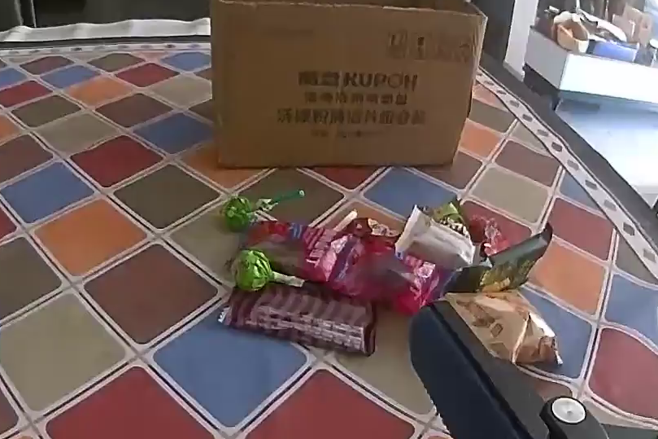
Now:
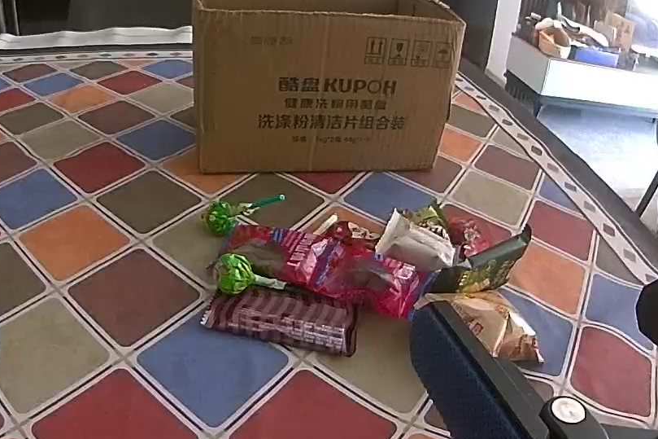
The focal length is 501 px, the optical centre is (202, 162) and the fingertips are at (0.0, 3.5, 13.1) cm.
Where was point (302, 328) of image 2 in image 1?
[321, 327]
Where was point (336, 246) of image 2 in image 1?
[356, 243]
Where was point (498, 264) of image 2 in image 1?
[519, 263]
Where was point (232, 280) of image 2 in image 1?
[250, 277]
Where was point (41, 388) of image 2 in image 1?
[55, 386]
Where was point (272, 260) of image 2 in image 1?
[291, 256]
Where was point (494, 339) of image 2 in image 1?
[514, 340]
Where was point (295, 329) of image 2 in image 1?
[314, 327]
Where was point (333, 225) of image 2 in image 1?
[353, 221]
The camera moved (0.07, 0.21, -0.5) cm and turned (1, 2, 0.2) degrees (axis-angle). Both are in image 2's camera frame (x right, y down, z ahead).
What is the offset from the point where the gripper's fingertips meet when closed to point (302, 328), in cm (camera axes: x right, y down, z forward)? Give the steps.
Match in image 1: (321, 327)
Lens distortion: small
Without the rotation = (321, 327) rotated by (-1, -2, -0.2) degrees = (304, 335)
Disparity in y = 335 - 328 = 7 px, too small to triangulate
Estimated depth ≈ 28.4 cm
Right of the camera ≈ 6.0 cm
Down from the camera ≈ 9.9 cm
Offset = (right, down, depth) - fingertips = (6.0, 9.9, 28.4) - (0.0, 3.5, 13.1) = (6.0, 6.4, 15.3) cm
Between the fingers? no
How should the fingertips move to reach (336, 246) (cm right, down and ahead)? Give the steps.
Match in image 1: (356, 243)
Lens distortion: small
Without the rotation = (356, 243) rotated by (-1, -2, -0.2) degrees = (338, 251)
Disparity in y = 251 - 246 = 5 px, too small to triangulate
Estimated depth ≈ 33.2 cm
Right of the camera ≈ 9.2 cm
Down from the camera ≈ 5.7 cm
Offset = (right, down, depth) - fingertips = (9.2, 5.7, 33.2) - (0.0, 3.5, 13.1) = (9.2, 2.2, 20.1) cm
Between the fingers? no
